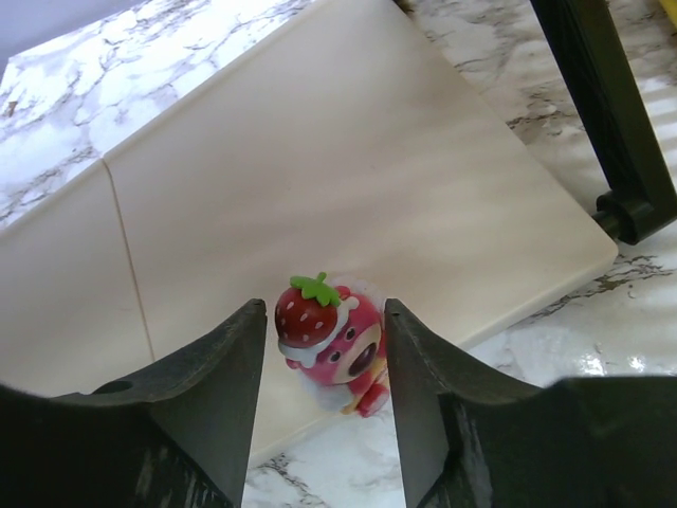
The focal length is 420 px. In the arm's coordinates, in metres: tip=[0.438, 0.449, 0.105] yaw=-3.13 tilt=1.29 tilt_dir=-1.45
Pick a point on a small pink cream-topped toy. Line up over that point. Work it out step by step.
Small pink cream-topped toy: at (330, 327)
Where the gripper would land: (324, 311)
Gap right in the image: about 0.006 m
Gap up in the image: about -0.007 m
Image right, in the arm's axes = (cos(yaw), sin(yaw)) = (cos(-3.13), sin(-3.13)) = (-1.000, -0.012)
Image up, in the arm's axes = (-sin(yaw), cos(yaw)) = (0.012, -1.000)
Move = gap right * image right + gap up * image up = 0.006 * (-1.000, -0.012) + (-0.007) * (0.012, -1.000) = (-0.006, 0.007) m
Target = tip + move = (0.438, 0.449) + (-0.006, 0.007) = (0.432, 0.456) m
Distance to move = sqrt((-0.006)^2 + 0.007^2) = 0.009 m
Lined up before the move (within 0.02 m)? 0.009 < 0.02, so yes
